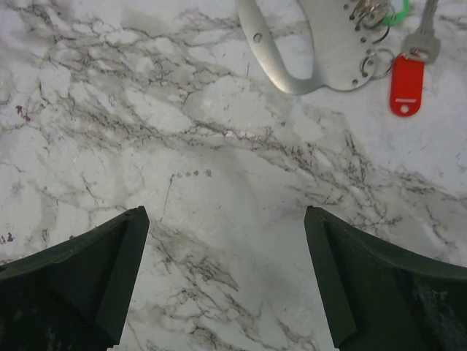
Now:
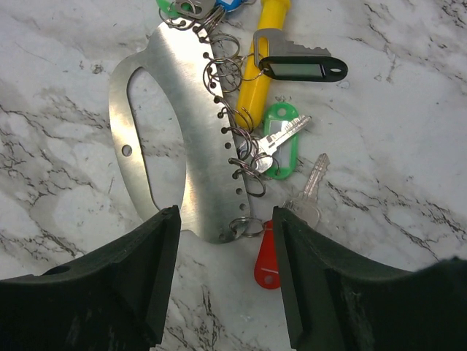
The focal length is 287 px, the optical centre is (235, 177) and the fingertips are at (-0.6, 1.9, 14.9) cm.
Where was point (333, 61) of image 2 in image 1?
out of view
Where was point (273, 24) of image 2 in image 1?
out of view
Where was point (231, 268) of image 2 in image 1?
[367, 108]
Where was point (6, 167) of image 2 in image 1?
[157, 79]
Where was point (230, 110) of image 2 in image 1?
out of view
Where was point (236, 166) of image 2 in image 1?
[357, 20]
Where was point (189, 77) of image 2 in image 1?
out of view
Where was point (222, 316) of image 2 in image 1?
[366, 153]
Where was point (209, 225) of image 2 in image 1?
[341, 77]
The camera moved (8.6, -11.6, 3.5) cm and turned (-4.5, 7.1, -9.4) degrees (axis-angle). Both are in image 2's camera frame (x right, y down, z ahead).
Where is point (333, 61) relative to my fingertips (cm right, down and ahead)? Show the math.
In image 1: out of view, so can't triangulate
Estimated depth: about 14.1 cm
Right of the camera = (x - centre x) * depth / focal length = (333 - 235) * 14.1 / 287 = 4.8 cm
Down from the camera = (y - centre y) * depth / focal length = (61 - 177) * 14.1 / 287 = -5.7 cm
Offset = (right, down, depth) - fingertips = (4.8, -5.7, 14.1) - (-0.6, 1.9, 14.9) = (5.4, -7.6, -0.8) cm
Would the fingertips close on that exact spot? no
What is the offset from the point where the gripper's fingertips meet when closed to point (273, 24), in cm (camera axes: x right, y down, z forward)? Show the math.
In image 1: out of view, so can't triangulate
Estimated depth: about 17.2 cm
Right of the camera = (x - centre x) * depth / focal length = (273 - 235) * 17.2 / 287 = 2.3 cm
Down from the camera = (y - centre y) * depth / focal length = (24 - 177) * 17.2 / 287 = -9.2 cm
Offset = (right, down, depth) - fingertips = (2.3, -9.2, 17.2) - (-0.6, 1.9, 14.9) = (2.9, -11.1, 2.3) cm
Would the fingertips close on that exact spot? no
